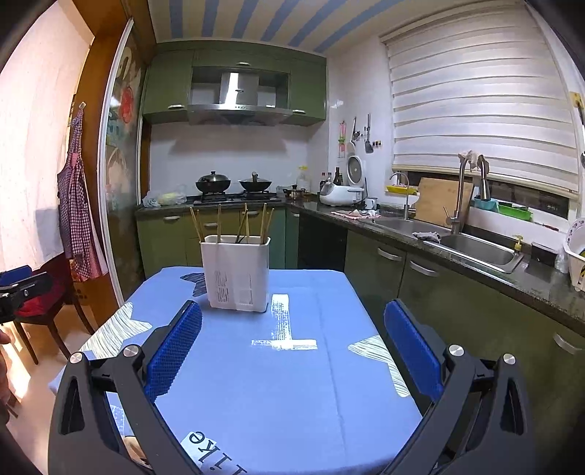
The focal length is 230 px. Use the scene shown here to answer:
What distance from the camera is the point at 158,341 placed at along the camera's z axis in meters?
0.073

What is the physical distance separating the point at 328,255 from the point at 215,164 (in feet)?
5.000

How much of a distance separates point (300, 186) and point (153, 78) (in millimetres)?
1919

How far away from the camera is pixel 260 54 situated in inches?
62.80

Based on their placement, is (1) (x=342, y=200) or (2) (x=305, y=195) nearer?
(1) (x=342, y=200)

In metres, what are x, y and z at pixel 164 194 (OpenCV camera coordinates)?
(-1.128, -0.420, 1.761)

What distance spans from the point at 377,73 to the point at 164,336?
2.109m

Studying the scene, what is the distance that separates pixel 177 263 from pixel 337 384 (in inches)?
68.95

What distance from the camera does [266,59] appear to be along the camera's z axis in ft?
5.352

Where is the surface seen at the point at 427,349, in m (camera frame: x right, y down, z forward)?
(0.053, 0.042, 0.068)

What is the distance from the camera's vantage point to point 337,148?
6.696 ft

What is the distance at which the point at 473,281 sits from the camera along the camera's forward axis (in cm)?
50.5

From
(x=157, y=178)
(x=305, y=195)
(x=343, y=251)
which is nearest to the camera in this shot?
(x=343, y=251)

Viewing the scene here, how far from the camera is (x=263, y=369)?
31.7cm

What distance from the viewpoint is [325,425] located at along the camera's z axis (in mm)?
214

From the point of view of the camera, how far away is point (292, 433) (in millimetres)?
203

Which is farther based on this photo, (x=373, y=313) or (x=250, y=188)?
(x=250, y=188)

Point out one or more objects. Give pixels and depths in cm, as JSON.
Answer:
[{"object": "white slotted utensil holder", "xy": [237, 273], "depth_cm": 45.1}, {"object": "steel sink", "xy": [475, 249], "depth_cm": 68.8}, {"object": "blue tablecloth", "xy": [278, 387], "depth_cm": 28.0}]
